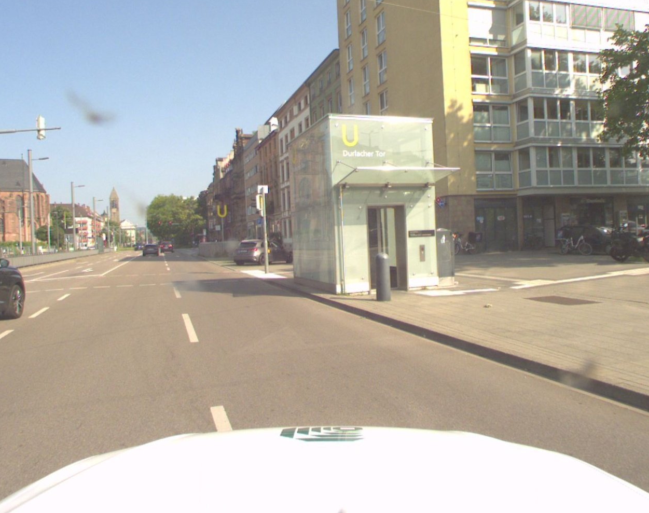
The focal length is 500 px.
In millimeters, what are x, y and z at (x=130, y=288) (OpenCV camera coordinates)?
(-6526, 1040, 16865)

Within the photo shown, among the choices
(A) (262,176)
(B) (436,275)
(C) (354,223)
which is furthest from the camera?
(A) (262,176)

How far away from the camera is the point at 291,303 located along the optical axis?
12001 mm

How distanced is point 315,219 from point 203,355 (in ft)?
21.8

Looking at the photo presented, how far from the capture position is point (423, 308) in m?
9.93

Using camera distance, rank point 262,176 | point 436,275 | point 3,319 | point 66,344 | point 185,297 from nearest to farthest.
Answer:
1. point 66,344
2. point 3,319
3. point 436,275
4. point 185,297
5. point 262,176

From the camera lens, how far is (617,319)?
27.0 ft

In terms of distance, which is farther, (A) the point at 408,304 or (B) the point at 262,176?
(B) the point at 262,176

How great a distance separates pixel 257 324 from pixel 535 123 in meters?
24.0

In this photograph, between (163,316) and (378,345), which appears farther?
(163,316)

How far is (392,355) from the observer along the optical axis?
6.58 meters

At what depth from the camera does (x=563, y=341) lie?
22.1 ft

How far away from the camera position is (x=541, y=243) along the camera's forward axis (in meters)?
29.3

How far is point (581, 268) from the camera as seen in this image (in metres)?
16.5

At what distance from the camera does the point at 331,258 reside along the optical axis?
1221 cm

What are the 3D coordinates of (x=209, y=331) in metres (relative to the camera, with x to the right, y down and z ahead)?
(-2.00, 1.27, 8.77)

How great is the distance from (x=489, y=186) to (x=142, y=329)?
78.4 ft

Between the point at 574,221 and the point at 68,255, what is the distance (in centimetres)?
4725

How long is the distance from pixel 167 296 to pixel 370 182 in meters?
6.66

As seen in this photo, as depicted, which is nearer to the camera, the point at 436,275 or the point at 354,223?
the point at 354,223

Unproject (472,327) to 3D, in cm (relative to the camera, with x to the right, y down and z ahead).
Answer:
(227, 106, 784)

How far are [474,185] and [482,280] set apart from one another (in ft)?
46.2

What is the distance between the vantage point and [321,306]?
1134 centimetres
